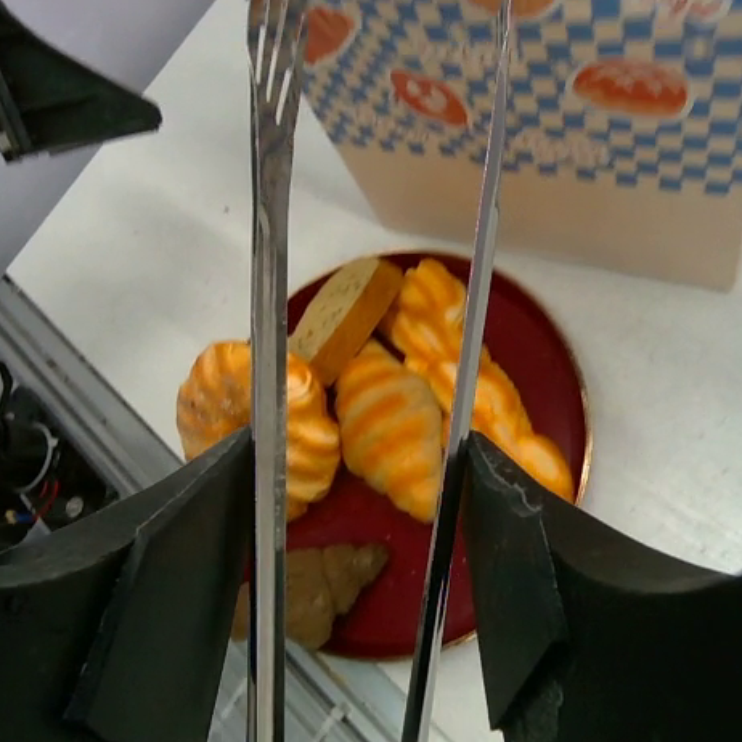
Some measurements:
**Tell me how much farther the gripper must advance to line up with the brown croissant located at (387,410).
(1) 98 millimeters (2) 162 millimeters**
(2)

**Sideways move to line up with the dark red plate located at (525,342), please.
(1) 107 millimeters left (2) 107 millimeters right**
(2)

**In the left-right direction, how far is the brown croissant located at (387,410) from the fingers?**
6 millimeters right

**Report the distance the dark red plate lies ahead of the fingertips along the gripper's heading.
(1) 225 millimeters (2) 147 millimeters**
(1)

